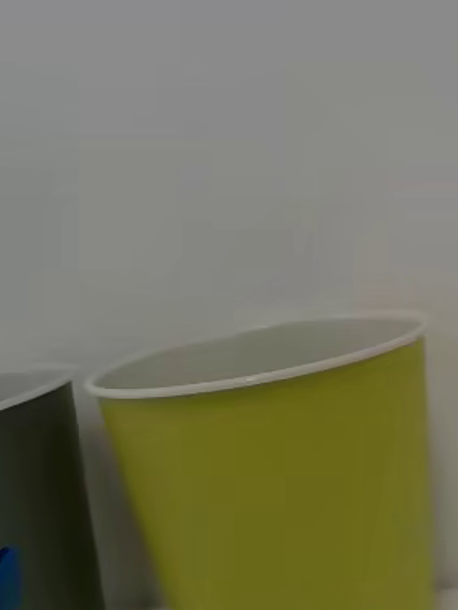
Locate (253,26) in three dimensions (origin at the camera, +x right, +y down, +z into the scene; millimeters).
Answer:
(17, -185, 444)

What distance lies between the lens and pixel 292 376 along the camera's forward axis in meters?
0.281

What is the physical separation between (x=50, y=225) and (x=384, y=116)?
25.5cm

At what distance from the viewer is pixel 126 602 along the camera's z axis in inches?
21.31

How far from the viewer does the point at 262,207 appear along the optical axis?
459 mm

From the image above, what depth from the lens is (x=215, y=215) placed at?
46.7 cm

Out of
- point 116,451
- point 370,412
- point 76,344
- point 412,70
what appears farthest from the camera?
point 76,344

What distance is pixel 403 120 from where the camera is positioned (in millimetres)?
431

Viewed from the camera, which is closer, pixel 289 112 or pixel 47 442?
pixel 47 442

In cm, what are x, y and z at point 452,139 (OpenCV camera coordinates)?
(14.9, -10.9, 42.7)

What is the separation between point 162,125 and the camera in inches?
18.35

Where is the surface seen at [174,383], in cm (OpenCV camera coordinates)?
(-3.5, 5.3, 41.8)

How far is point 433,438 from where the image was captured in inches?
18.18

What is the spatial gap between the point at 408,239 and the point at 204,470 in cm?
23.4

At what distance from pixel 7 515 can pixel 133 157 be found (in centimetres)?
26.2

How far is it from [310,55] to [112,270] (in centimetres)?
20.7

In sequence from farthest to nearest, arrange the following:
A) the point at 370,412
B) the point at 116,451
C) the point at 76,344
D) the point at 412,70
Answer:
the point at 76,344 → the point at 412,70 → the point at 116,451 → the point at 370,412

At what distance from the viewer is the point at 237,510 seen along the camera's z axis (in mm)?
301

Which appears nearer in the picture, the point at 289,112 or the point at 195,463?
the point at 195,463

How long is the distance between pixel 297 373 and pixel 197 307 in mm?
209

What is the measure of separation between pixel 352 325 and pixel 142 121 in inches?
8.17

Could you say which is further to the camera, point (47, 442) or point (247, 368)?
point (247, 368)

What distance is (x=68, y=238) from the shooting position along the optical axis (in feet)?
1.618
